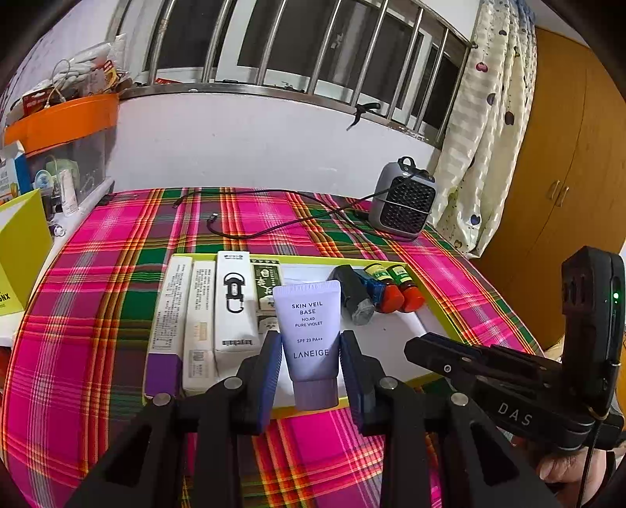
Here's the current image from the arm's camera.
Between the tube seen at [311, 336] and point [322, 275], which is at greater depth?
point [322, 275]
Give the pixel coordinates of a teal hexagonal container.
I don't see the teal hexagonal container anywhere in the frame.
How far from the camera would you say point [212, 93] is?
42.0 centimetres
